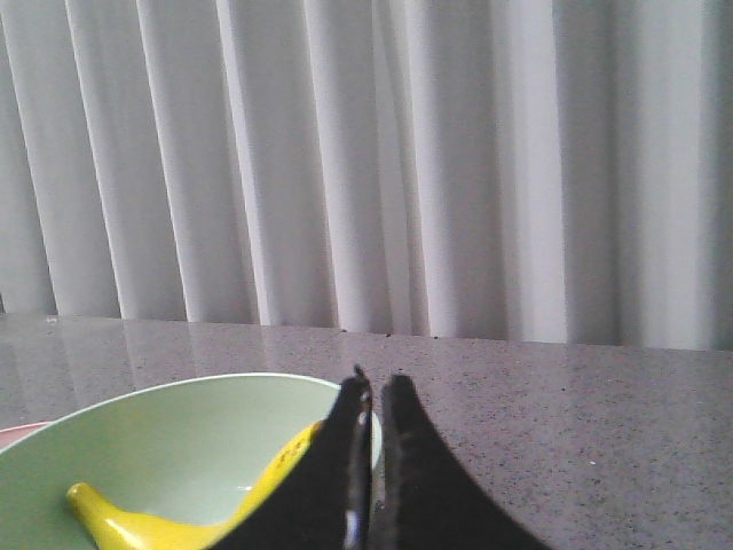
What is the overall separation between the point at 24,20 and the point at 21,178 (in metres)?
0.262

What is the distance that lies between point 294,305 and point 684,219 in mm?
502

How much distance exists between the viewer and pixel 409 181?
71.9 cm

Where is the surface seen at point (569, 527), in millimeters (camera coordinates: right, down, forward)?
(117, 156, 333)

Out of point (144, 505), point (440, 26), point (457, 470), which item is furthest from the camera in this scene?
point (440, 26)

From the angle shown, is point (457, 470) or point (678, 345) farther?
point (678, 345)

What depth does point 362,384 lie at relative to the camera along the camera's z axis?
0.109m

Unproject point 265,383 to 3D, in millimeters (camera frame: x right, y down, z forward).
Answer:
(-66, 74, 348)

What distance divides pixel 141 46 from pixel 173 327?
413 millimetres

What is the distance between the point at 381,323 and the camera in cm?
77.1

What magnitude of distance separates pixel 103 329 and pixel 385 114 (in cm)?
55.7

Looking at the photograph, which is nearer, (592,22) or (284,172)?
(592,22)

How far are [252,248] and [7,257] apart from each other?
54.6 cm

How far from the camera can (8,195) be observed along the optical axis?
99.8 cm

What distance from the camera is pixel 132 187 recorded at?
874 millimetres

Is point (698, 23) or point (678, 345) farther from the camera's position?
point (678, 345)

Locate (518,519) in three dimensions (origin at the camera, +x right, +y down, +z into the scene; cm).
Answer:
(9.0, 15.6, 34.4)

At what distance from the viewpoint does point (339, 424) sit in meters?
0.092

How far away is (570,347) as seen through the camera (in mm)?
623

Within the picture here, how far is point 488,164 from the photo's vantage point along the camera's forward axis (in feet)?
2.173

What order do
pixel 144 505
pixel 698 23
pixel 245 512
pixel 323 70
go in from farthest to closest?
pixel 323 70 → pixel 698 23 → pixel 144 505 → pixel 245 512

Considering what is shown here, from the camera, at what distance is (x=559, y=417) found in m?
0.466

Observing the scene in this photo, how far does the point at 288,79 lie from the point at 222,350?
0.363 meters
